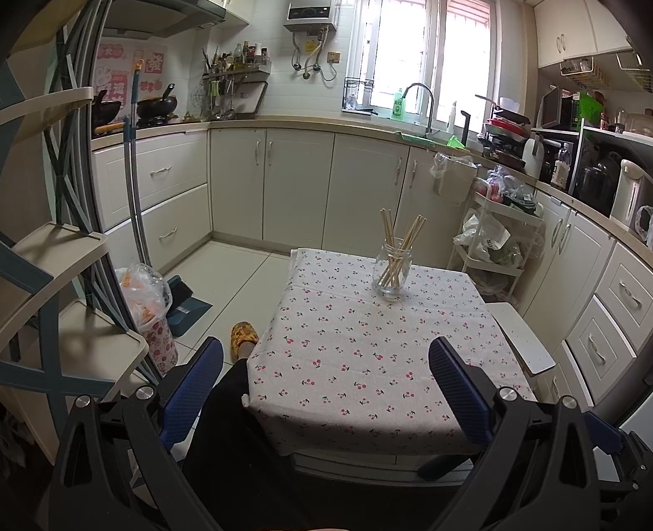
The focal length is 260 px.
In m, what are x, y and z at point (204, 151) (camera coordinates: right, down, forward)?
(-0.721, -0.676, 1.284)

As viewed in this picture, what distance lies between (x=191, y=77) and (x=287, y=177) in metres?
1.33

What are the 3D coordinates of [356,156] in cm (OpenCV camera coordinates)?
(15.1, -54.8, 120.0)

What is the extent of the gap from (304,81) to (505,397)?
1.99m

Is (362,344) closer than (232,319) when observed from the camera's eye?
Yes

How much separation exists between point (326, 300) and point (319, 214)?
36.15 inches

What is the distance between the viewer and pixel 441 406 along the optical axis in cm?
34.0

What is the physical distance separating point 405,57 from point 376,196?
4.067 feet

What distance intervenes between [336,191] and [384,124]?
73.4cm

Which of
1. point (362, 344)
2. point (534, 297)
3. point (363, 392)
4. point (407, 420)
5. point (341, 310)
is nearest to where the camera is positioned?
point (407, 420)

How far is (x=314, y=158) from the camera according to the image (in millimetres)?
1246

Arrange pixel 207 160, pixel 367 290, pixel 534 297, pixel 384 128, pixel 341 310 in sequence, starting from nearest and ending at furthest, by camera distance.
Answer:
pixel 341 310
pixel 367 290
pixel 534 297
pixel 207 160
pixel 384 128

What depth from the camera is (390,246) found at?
0.57m

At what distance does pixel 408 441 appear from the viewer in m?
0.31

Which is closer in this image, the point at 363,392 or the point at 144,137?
the point at 363,392

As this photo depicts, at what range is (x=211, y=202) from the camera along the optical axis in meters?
1.49

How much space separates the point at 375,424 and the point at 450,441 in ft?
0.47

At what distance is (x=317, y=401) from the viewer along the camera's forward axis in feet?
1.12

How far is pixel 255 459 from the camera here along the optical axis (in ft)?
0.92

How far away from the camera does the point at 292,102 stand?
5.186 feet

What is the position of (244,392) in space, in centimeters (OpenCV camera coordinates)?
(-12.7, 19.7, 34.8)

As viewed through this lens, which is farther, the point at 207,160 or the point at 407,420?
the point at 207,160

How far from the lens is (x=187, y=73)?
1.36m
